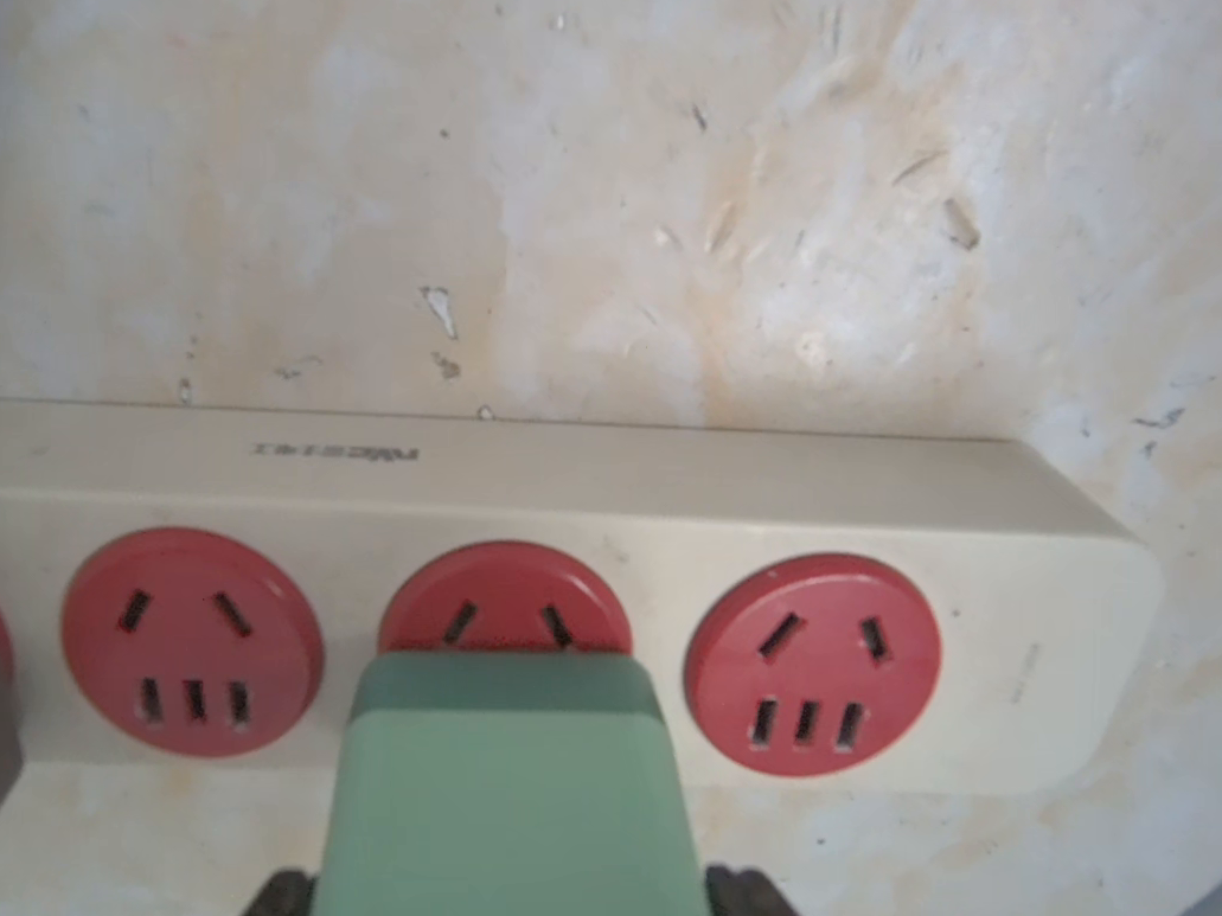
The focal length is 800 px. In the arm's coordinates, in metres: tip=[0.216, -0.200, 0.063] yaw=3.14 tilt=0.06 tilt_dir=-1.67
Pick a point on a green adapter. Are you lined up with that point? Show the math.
Green adapter: pixel (511, 832)
Spot straight below the gripper: (494, 608)
Offset right in the image ≈ 0.001 m
Offset up in the image ≈ 0.015 m (measured in the arm's xy plane; from this camera angle, the point appears below the landing spot)
Image right, in the arm's axes = (cos(yaw), sin(yaw)) = (cos(3.14), sin(3.14)) = (-1.000, 0.002)
Image up, in the arm's axes = (-sin(yaw), cos(yaw)) = (-0.002, -1.000)
Move = offset right × image right + offset up × image up = 0.001 × (-1.000, 0.002) + 0.015 × (-0.002, -1.000) = (-0.001, -0.015) m
Target = tip + move = (0.216, -0.200) + (-0.001, -0.015) = (0.215, -0.215) m
Length of the move = √((-0.001)² + (-0.015)²) = 0.015 m
Lined up (within 0.02 m)? 0.015 < 0.02, so yes
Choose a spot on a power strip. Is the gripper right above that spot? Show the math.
Power strip: pixel (562, 476)
Spot straight below the gripper: (494, 608)
Offset right in the image ≈ 0.010 m
Offset up in the image ≈ 0.034 m
Image right, in the arm's axes = (cos(yaw), sin(yaw)) = (cos(3.14), sin(3.14)) = (-1.000, 0.002)
Image up, in the arm's axes = (-sin(yaw), cos(yaw)) = (-0.002, -1.000)
Move = offset right × image right + offset up × image up = 0.010 × (-1.000, 0.002) + 0.034 × (-0.002, -1.000) = (-0.010, -0.034) m
Target = tip + move = (0.216, -0.200) + (-0.010, -0.034) = (0.206, -0.234) m
Length of the move = √((-0.010)² + (-0.034)²) = 0.035 m
Lined up (within 0.02 m)? 0.035 ≥ 0.02, so no
